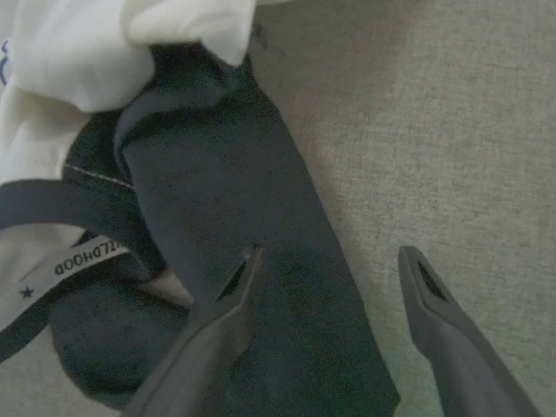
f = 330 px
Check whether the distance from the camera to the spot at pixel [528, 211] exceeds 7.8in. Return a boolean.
false
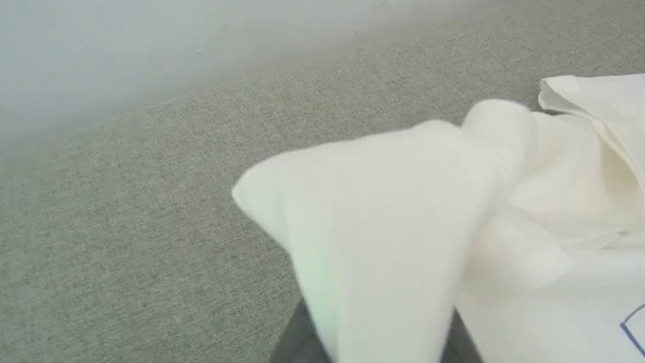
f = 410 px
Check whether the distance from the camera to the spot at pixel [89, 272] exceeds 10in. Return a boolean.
false
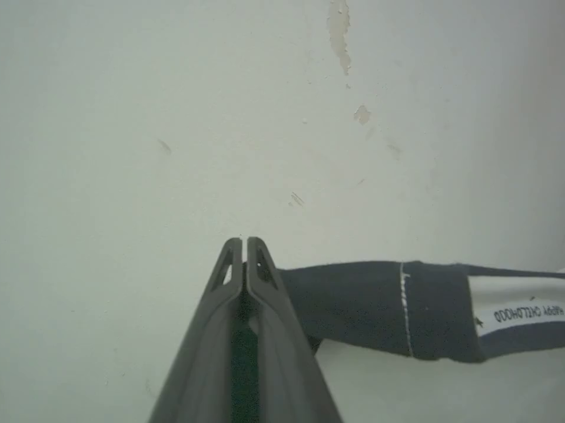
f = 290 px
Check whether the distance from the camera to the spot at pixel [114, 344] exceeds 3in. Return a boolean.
true
